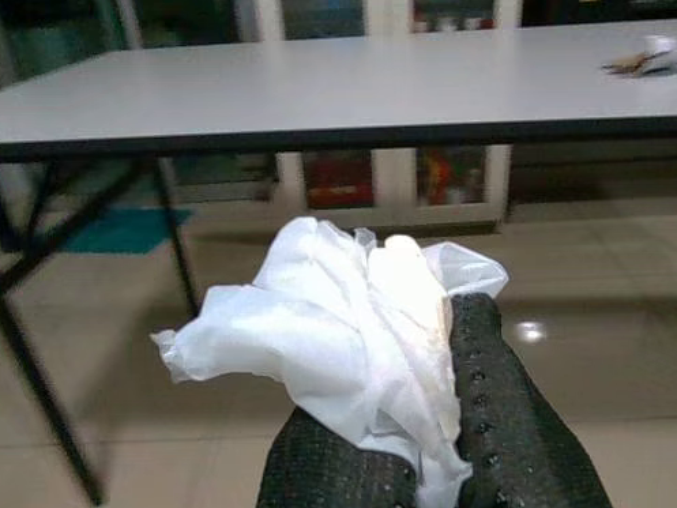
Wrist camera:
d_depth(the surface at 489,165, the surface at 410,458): 60.7 in
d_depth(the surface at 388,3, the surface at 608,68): 28.2 in
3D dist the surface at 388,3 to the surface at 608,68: 33.7 in
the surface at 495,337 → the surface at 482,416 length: 0.6 in
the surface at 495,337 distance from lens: 2.9 in
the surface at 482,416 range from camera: 2.4 in
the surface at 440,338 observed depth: 2.8 in
